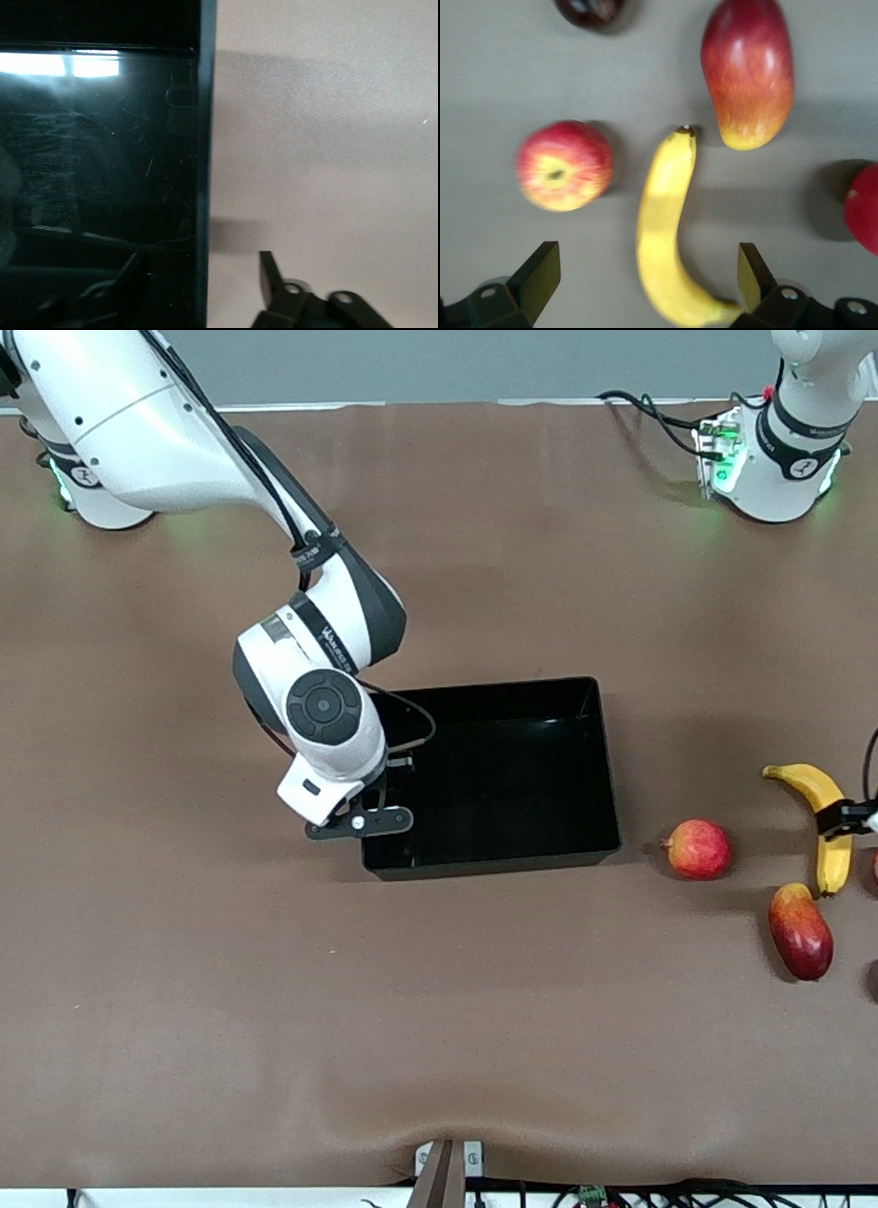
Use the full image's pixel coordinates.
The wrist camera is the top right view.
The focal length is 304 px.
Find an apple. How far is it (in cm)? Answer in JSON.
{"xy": [563, 165], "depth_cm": 22.5}
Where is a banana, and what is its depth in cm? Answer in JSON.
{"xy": [663, 226], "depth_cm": 25.7}
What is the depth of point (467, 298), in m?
0.102
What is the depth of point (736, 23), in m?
0.208
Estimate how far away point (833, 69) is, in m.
0.256
